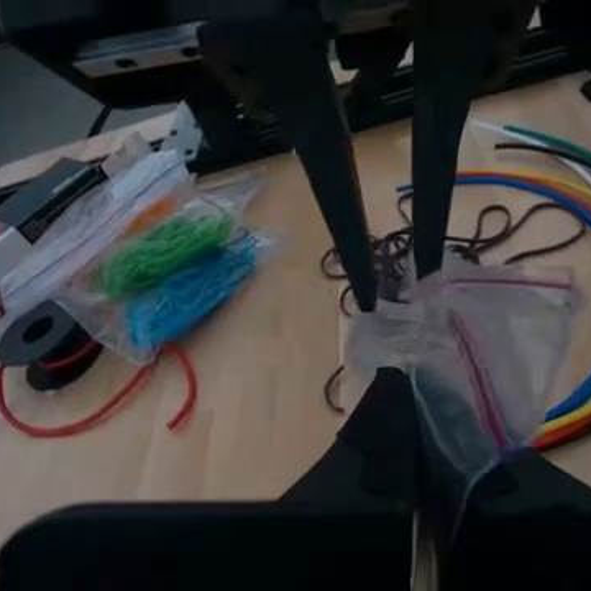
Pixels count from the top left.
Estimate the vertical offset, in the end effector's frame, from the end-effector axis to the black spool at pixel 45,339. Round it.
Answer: Move the gripper 11 cm down.
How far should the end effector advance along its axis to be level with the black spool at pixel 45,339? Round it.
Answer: 26 cm ahead.
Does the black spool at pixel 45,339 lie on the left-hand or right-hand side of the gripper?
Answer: It's left for the black spool at pixel 45,339.
